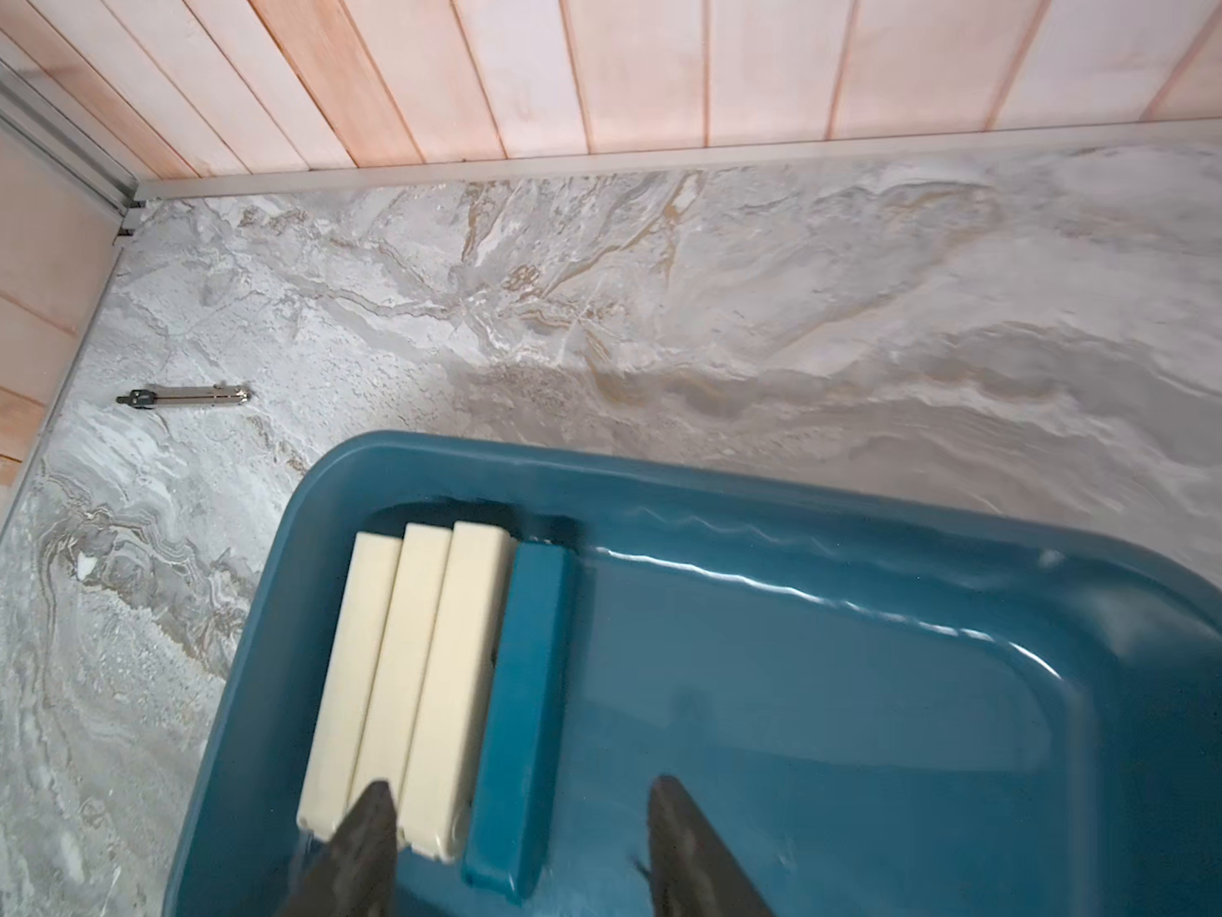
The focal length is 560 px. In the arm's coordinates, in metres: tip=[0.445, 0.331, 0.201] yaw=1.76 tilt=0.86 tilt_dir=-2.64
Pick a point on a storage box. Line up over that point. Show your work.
Storage box: pixel (884, 737)
Going straight down, the gripper lands at: (661, 748)
Offset right in the picture: about 0.089 m
Offset up in the picture: about 0.006 m
Picture right, in the arm's axes = (cos(yaw), sin(yaw)) = (cos(1.76), sin(1.76)) = (-0.188, 0.982)
Picture up, in the arm's axes = (-sin(yaw), cos(yaw)) = (-0.982, -0.188)
Move = offset right * picture right + offset up * picture up = 0.089 * (-0.188, 0.982) + 0.006 * (-0.982, -0.188) = (-0.023, 0.086) m
New position = tip + move = (0.445, 0.331) + (-0.023, 0.086) = (0.422, 0.417) m
Distance to move = sqrt((-0.023)^2 + 0.086^2) = 0.089 m
Lined up before moving (within 0.02 m)? 0.089 >= 0.02, so no
